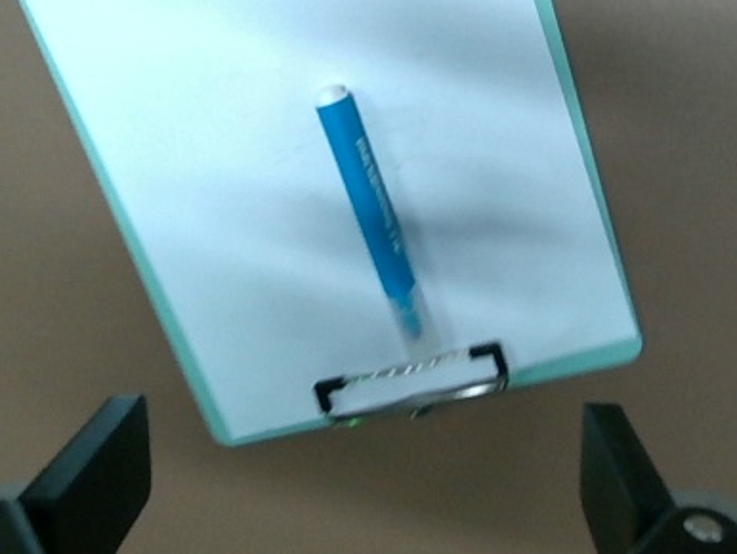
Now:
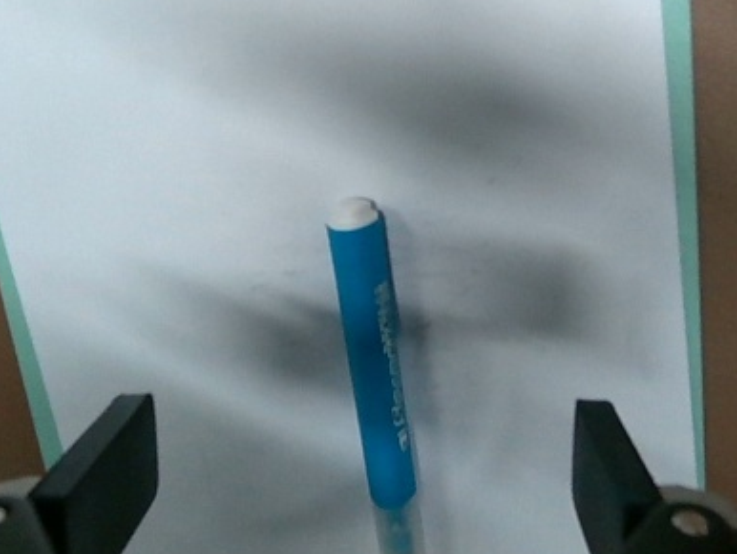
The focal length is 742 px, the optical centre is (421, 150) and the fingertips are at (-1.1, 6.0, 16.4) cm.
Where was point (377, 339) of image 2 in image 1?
[364, 176]
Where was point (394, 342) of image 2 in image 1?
[377, 178]
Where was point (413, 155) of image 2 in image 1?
[364, 49]
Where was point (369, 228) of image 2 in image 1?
[342, 102]
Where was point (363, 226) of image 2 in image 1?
[338, 101]
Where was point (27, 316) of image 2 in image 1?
[131, 217]
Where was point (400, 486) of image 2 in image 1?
[402, 279]
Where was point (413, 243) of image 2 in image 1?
[377, 110]
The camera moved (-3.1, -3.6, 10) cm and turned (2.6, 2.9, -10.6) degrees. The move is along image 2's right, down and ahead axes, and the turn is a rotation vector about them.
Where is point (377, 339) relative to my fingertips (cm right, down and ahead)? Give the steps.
Match in image 1: (364, 176)
Lens distortion: small
Without the rotation = (364, 176) rotated by (-2.6, -2.9, 10.6) degrees = (319, 195)
Parallax in y = 195 - 339 = -144 px
Pixels from centre = 195 - 150 = 45 px
Depth = (focal length * move down - pixels from centre * move ahead) / parallax = (742 * (-3.6) - 45 * 10) / (-144) = (-2671.2 - 450) / (-144) = -3121.2 / (-144) = 21.7 cm
Right of the camera = (x - centre x) * depth / focal length = (377 - 421) * 21.7 / 742 = -1.3 cm
Down from the camera = (y - centre y) * depth / focal length = (339 - 150) * 21.7 / 742 = 5.5 cm
Offset = (right, down, depth) - fingertips = (-1.3, 5.5, 21.7) - (-1.1, 6.0, 16.4) = (-0.2, -0.5, 5.3) cm
If I closed now, would that point be between the fingertips? no
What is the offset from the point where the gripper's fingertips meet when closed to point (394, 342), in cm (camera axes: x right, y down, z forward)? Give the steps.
Match in image 1: (377, 178)
Lens distortion: small
Without the rotation = (377, 178) rotated by (-2.6, -2.9, 10.6) degrees = (332, 200)
Parallax in y = 200 - 342 = -142 px
Pixels from centre = 200 - 150 = 50 px
Depth = (focal length * move down - pixels from centre * move ahead) / parallax = (742 * (-3.6) - 50 * 10) / (-142) = (-2671.2 - 500) / (-142) = -3171.2 / (-142) = 22.3 cm
Right of the camera = (x - centre x) * depth / focal length = (394 - 421) * 22.3 / 742 = -0.8 cm
Down from the camera = (y - centre y) * depth / focal length = (342 - 150) * 22.3 / 742 = 5.8 cm
Offset = (right, down, depth) - fingertips = (-0.8, 5.8, 22.3) - (-1.1, 6.0, 16.4) = (0.3, -0.2, 5.9) cm
If I closed now, would that point be between the fingertips? no
